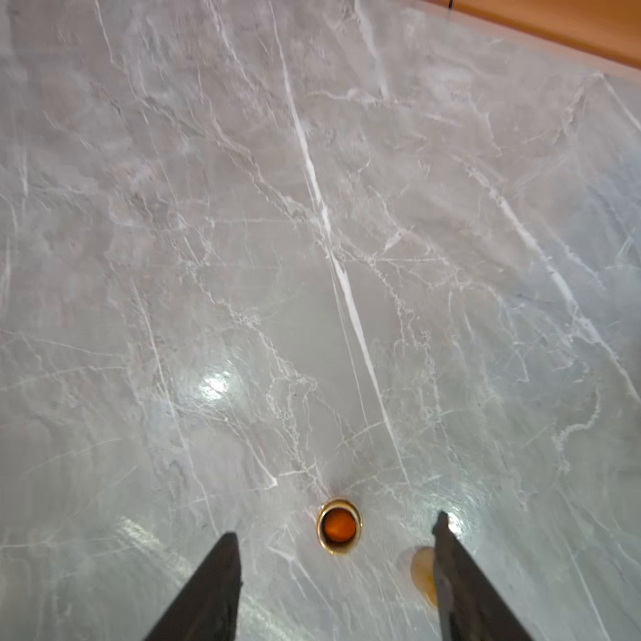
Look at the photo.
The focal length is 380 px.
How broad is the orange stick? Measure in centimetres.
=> 1.7 cm
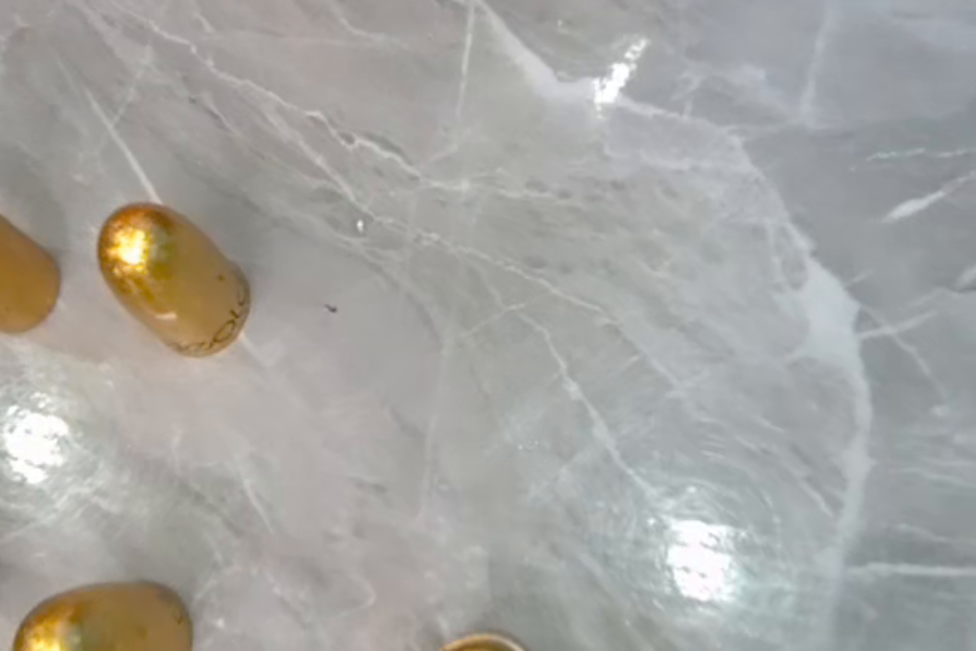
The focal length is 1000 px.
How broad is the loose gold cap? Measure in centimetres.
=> 1.8 cm
